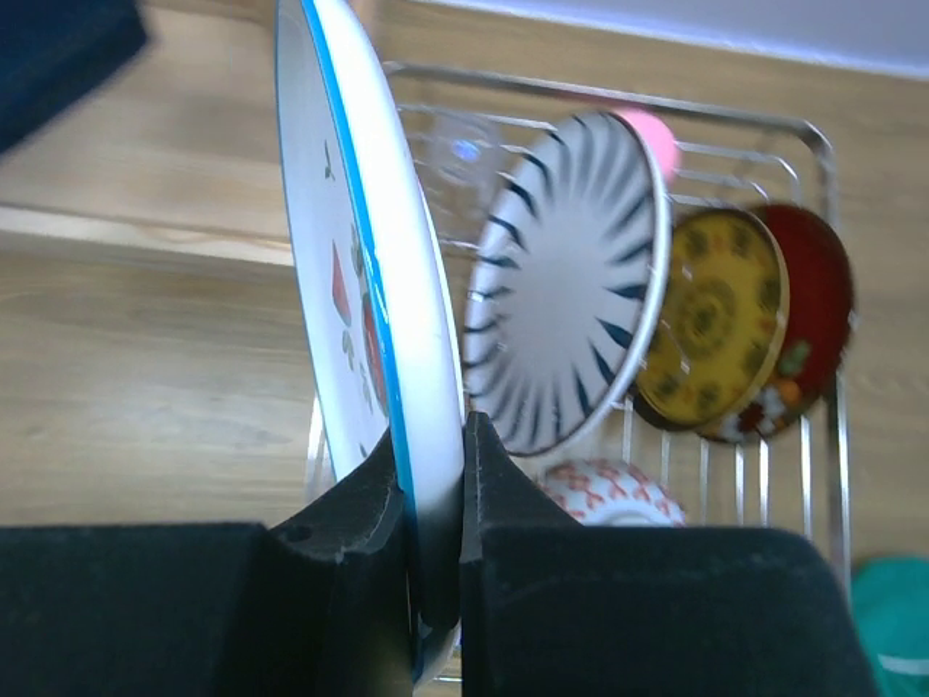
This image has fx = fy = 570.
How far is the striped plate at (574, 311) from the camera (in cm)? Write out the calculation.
Real size ≈ 19.2 cm
Edge pixels: (539, 454), (596, 113)
Size in the image = sqrt((596 - 539)^2 + (454 - 113)^2) = 346 px
Distance from the camera = focal length * real size / size in the image = 570 * 19.2 / 346 = 31.6 cm
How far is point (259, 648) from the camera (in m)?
0.032
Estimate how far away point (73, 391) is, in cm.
40.6
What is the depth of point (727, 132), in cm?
50.2
